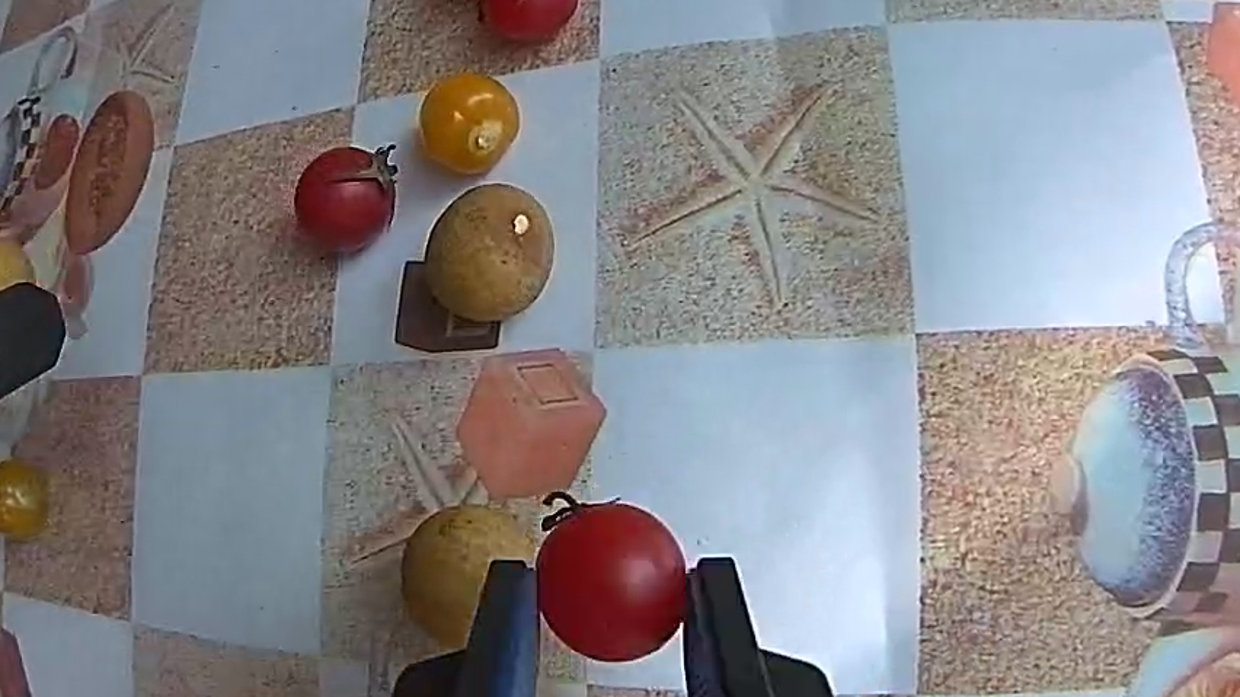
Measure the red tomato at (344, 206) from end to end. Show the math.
Real size ≈ 2.3 cm
Edge pixels: (343, 252), (347, 147)
Size in the image = √((347 - 343)² + (252 - 147)²) = 105 px
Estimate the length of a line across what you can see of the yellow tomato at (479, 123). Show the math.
Real size ≈ 2.1 cm
Edge pixels: (419, 123), (518, 123)
Size in the image = 518 - 419 = 99 px
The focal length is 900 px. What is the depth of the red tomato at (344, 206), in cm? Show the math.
Distance from the camera = focal length × real size / size in the image = 900 × 2.3 / 105 = 19.7 cm
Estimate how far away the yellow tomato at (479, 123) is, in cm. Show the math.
Distance from the camera = focal length × real size / size in the image = 900 × 2.1 / 99 = 19.1 cm
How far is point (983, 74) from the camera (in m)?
0.163
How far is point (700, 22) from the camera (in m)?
0.184
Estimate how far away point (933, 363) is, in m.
0.157
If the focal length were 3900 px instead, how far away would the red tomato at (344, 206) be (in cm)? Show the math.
Distance from the camera = focal length × real size / size in the image = 3900 × 2.3 / 105 = 85.4 cm
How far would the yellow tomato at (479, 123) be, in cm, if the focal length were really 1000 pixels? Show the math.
Distance from the camera = focal length × real size / size in the image = 1000 × 2.1 / 99 = 21.2 cm
